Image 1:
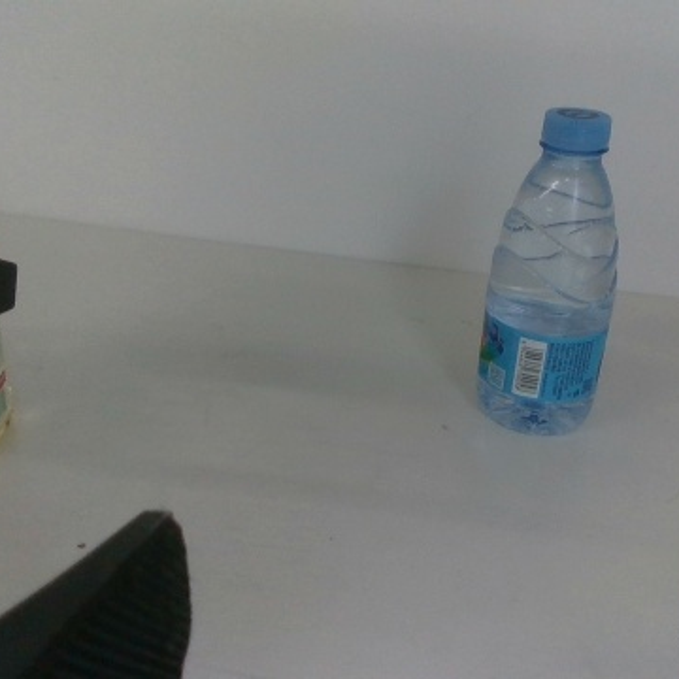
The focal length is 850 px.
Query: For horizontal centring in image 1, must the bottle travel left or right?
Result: left
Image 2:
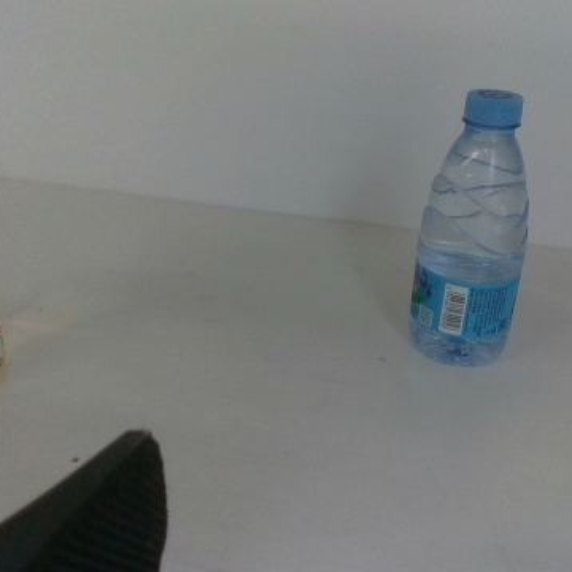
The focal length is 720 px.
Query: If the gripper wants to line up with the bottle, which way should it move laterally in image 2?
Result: right
